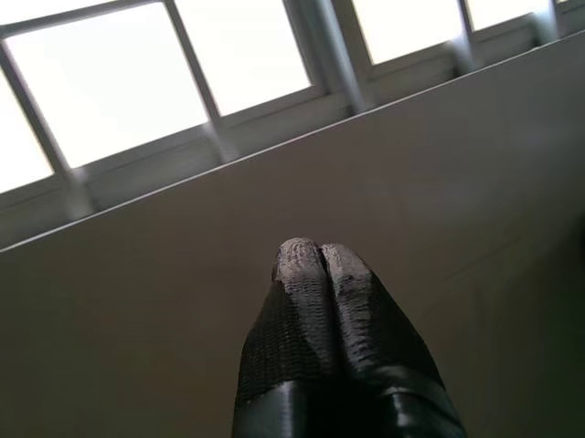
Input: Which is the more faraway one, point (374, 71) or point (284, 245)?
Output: point (374, 71)
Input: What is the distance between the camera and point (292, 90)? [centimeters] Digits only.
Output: 50.8
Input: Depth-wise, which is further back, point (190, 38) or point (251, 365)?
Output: point (190, 38)
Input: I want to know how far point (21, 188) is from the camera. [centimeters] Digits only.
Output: 40.9
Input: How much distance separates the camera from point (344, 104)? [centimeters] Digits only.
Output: 51.4
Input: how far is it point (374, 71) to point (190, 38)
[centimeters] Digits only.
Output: 25.1
